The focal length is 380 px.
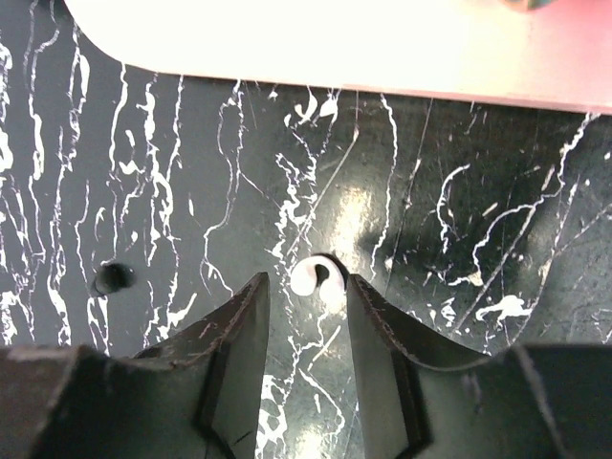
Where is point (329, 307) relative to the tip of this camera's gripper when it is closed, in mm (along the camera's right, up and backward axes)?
(12, -20, -53)

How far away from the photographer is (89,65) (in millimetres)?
262

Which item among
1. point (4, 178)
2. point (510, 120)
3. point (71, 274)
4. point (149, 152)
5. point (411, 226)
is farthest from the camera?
point (4, 178)

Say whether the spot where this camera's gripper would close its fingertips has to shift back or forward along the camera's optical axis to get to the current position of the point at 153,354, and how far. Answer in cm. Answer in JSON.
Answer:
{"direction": "back", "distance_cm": 7.4}

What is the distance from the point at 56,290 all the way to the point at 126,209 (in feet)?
0.40

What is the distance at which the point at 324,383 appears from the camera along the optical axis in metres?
0.21

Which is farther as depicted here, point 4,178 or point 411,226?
point 4,178

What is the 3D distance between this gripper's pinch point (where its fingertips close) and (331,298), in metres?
0.06

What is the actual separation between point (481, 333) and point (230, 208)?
0.487ft

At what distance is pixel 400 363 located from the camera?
65 millimetres

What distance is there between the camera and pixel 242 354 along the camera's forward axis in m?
0.09

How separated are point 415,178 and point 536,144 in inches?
1.96

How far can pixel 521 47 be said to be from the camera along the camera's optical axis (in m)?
0.13

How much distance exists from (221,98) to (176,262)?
109 millimetres

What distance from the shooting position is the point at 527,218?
0.508ft

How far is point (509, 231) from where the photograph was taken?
159 mm

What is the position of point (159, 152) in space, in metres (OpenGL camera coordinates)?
(-0.098, 0.053, -0.243)

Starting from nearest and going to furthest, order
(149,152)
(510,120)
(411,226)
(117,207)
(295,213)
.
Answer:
(510,120), (411,226), (295,213), (149,152), (117,207)

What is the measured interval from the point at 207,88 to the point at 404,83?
125mm

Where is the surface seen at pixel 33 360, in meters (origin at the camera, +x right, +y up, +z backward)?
(-0.025, -0.011, -0.034)

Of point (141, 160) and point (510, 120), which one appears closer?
point (510, 120)

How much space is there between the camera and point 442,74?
0.14 meters

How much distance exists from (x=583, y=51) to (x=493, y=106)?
0.04 m

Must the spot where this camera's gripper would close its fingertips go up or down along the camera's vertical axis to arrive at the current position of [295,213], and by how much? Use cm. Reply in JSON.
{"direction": "up", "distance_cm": 3.0}

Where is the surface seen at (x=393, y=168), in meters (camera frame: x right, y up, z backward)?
(0.040, 0.031, -0.177)

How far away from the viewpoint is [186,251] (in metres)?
0.24

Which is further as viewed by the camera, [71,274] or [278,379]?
[71,274]
